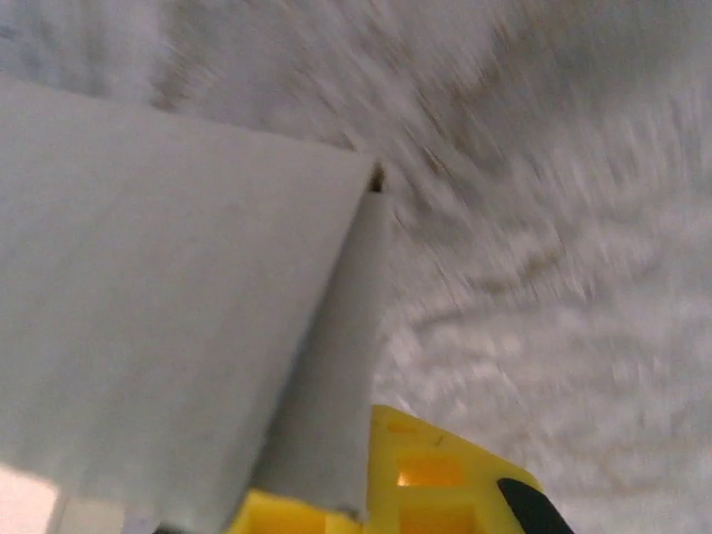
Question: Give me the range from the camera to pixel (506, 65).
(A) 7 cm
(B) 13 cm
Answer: B

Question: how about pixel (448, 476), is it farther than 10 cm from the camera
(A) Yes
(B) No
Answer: B

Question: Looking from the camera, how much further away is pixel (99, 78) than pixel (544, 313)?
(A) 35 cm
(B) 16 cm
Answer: B

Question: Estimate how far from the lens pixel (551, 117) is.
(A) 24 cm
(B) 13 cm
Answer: B

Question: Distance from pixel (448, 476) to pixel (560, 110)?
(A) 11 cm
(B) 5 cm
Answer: A

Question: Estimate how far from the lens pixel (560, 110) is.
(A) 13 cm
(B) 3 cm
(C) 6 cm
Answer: A

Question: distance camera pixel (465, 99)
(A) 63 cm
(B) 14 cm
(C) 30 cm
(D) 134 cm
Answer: B

